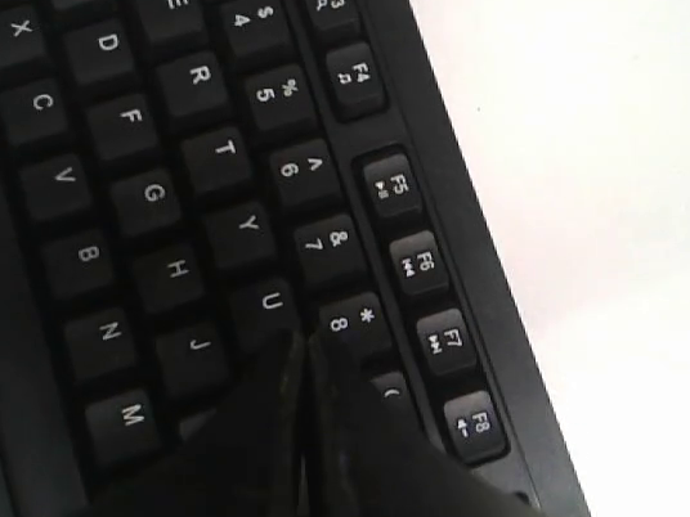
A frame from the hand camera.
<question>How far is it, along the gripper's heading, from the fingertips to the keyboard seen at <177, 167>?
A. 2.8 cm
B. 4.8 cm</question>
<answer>B</answer>
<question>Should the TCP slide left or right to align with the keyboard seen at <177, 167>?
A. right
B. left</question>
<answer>B</answer>
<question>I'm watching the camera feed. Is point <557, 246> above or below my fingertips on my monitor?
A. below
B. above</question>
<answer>B</answer>
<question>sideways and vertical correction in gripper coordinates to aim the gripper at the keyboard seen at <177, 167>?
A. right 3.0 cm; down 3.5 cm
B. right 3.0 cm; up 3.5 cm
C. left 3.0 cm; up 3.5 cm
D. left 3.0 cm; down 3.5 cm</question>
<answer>C</answer>
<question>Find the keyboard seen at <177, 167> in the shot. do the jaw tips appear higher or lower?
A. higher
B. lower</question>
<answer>B</answer>
